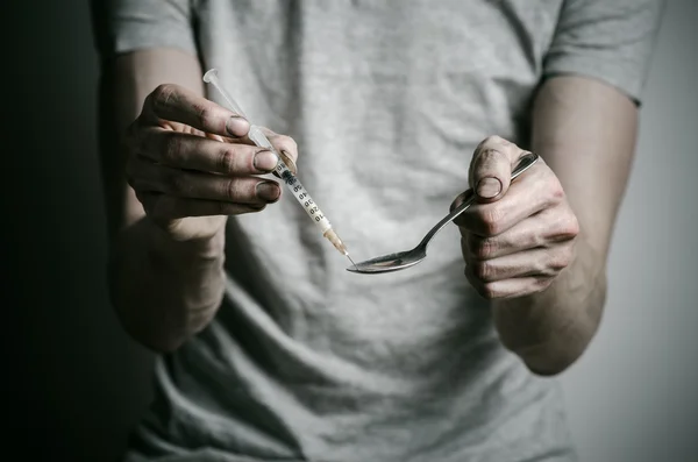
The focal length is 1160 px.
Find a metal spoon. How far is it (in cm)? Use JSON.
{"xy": [421, 248], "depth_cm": 65.8}
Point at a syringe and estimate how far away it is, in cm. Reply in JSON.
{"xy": [283, 169], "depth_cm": 67.8}
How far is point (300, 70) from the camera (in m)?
0.825
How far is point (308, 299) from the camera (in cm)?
83.4
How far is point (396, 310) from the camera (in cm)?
84.0
